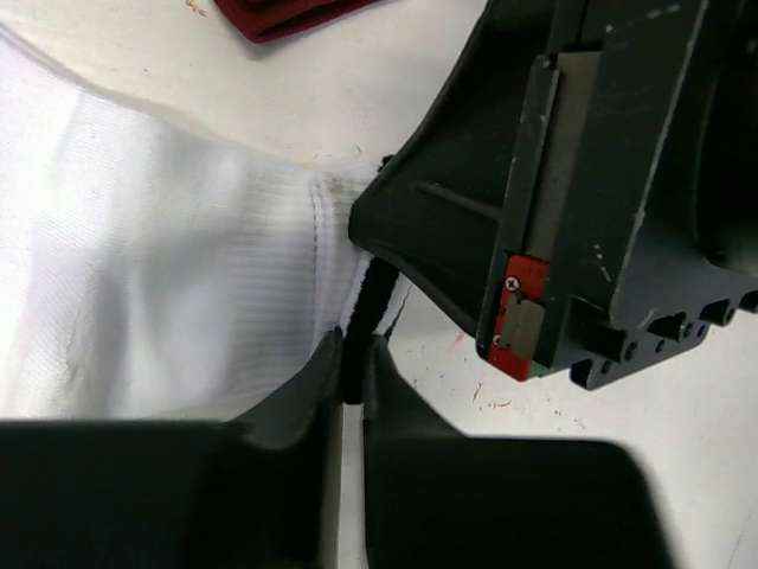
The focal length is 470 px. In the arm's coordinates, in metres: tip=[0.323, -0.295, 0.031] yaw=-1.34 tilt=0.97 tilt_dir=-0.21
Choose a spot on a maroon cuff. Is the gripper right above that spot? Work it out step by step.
Maroon cuff: pixel (262, 20)
Spot straight below the gripper: (341, 337)
Error right in the picture ≈ -0.031 m
Error up in the picture ≈ 0.095 m
Picture right, in the arm's axes = (cos(yaw), sin(yaw)) = (cos(-1.34), sin(-1.34)) = (0.229, -0.973)
Picture up, in the arm's axes = (-sin(yaw), cos(yaw)) = (0.973, 0.229)
Move = error right * picture right + error up * picture up = -0.031 * (0.229, -0.973) + 0.095 * (0.973, 0.229) = (0.085, 0.052) m
New position = tip + move = (0.323, -0.295) + (0.085, 0.052) = (0.408, -0.243) m
Length of the move = sqrt(0.085^2 + 0.052^2) = 0.100 m
Lined up (within 0.02 m)? 0.100 >= 0.02, so no
